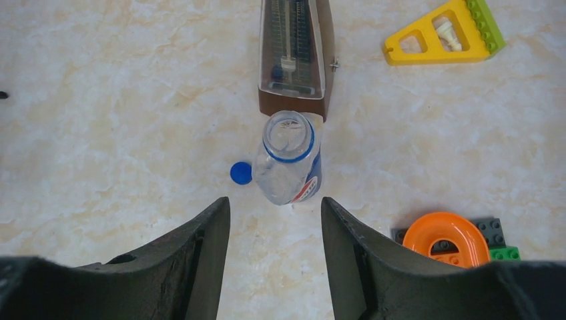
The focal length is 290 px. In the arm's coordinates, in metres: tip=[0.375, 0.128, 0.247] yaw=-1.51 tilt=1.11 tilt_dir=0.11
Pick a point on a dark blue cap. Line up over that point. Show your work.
Dark blue cap: at (240, 171)
Where the gripper would land: (294, 219)
Offset right in the image ≈ -0.070 m
Offset up in the image ≈ 0.061 m
Image right, in the arm's axes = (cos(yaw), sin(yaw)) = (cos(-1.51), sin(-1.51)) = (0.061, -0.998)
Image up, in the arm's axes = (-sin(yaw), cos(yaw)) = (0.998, 0.061)
Move = offset right × image right + offset up × image up = -0.070 × (0.061, -0.998) + 0.061 × (0.998, 0.061) = (0.057, 0.074) m
New position = tip + move = (0.375, 0.128) + (0.057, 0.074) = (0.432, 0.202) m
Distance to move = √(0.057² + 0.074²) = 0.093 m
Lined up to begin with (within 0.02 m)? 0.093 ≥ 0.02, so no
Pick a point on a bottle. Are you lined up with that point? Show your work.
Bottle: at (286, 167)
Where the gripper would land: (294, 219)
Offset right in the image ≈ 0.003 m
Offset up in the image ≈ 0.027 m
Image right, in the arm's axes = (cos(yaw), sin(yaw)) = (cos(-1.51), sin(-1.51)) = (0.061, -0.998)
Image up, in the arm's axes = (-sin(yaw), cos(yaw)) = (0.998, 0.061)
Move = offset right × image right + offset up × image up = 0.003 × (0.061, -0.998) + 0.027 × (0.998, 0.061) = (0.027, -0.001) m
New position = tip + move = (0.375, 0.128) + (0.027, -0.001) = (0.402, 0.127) m
Distance to move = √(0.027² + (-0.001)²) = 0.027 m
Lined up (within 0.02 m)? 0.027 ≥ 0.02, so no
